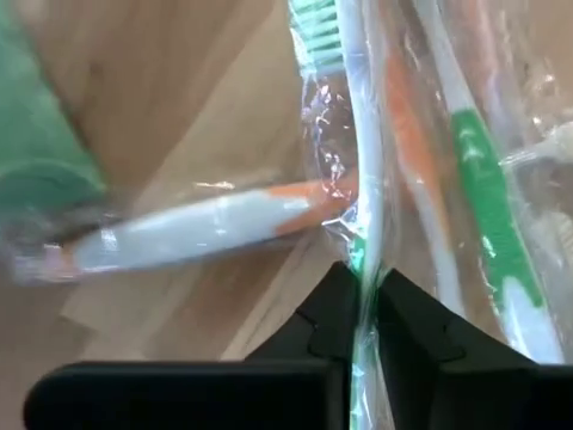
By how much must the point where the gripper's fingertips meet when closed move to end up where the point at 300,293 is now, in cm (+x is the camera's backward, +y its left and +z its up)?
(-0.9, 1.6, -0.4)

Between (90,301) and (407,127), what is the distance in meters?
0.10

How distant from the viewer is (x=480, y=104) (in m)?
0.12

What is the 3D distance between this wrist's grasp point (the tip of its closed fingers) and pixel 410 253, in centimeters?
2.3

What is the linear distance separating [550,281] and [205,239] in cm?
11.7

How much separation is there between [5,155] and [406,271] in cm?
11.1

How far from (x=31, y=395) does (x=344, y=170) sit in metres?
0.09

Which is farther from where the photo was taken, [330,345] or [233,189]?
[233,189]

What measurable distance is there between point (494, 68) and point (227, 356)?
123 millimetres

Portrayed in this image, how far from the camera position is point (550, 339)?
0.12 metres

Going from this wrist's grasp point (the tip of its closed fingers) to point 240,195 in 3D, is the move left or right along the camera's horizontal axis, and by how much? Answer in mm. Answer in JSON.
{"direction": "left", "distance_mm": 33}

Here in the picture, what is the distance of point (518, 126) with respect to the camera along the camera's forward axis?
12.1cm

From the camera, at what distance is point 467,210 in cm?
12.1

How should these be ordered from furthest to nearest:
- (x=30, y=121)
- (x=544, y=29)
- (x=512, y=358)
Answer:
1. (x=544, y=29)
2. (x=30, y=121)
3. (x=512, y=358)

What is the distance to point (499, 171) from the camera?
11.7 centimetres

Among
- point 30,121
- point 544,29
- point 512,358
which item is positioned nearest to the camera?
point 512,358

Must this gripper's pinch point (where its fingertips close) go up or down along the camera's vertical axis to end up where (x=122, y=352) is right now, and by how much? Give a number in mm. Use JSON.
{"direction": "down", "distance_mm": 18}

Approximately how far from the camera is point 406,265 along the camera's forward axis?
0.392 ft

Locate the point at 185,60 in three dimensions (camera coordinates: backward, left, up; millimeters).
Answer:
(-104, 26, 40)

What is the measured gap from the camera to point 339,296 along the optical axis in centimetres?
8.1

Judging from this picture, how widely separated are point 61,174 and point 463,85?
4.59 inches

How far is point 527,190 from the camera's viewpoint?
123mm

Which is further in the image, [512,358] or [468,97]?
[468,97]

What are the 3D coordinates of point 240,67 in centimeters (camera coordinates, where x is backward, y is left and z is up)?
(-10.6, 1.2, 4.0)

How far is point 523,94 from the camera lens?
121mm

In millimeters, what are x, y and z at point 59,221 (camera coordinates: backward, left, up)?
(-102, 57, -2)

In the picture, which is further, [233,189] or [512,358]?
[233,189]
